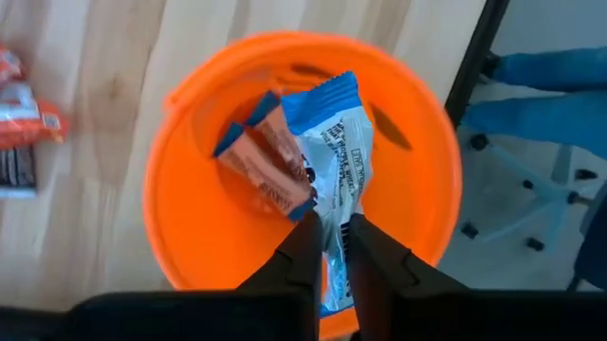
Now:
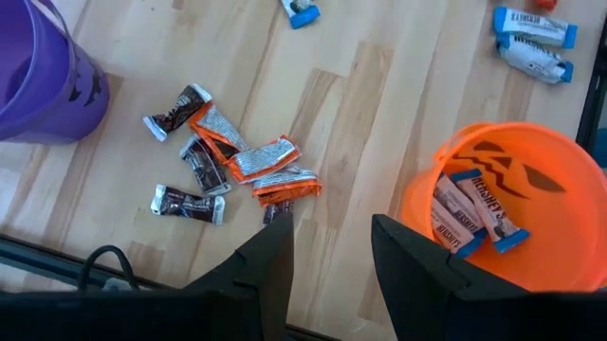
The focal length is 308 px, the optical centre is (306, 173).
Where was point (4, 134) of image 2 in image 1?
out of view
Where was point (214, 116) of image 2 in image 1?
out of view
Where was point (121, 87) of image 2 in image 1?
out of view
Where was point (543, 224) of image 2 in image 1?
[384, 185]
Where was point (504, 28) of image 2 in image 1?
out of view
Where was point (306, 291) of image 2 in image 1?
[81, 269]
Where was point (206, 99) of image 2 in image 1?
out of view
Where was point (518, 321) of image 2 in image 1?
on the gripper
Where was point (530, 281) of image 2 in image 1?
hidden
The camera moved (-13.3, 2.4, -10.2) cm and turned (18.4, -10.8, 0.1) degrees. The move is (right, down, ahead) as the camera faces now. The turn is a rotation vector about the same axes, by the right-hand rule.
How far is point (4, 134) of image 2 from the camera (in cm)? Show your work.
Match in image 1: out of view, so can't triangulate
Depth ≈ 24.0 cm
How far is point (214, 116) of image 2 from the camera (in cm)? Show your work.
Match in image 1: out of view, so can't triangulate
Depth ≈ 33.4 cm
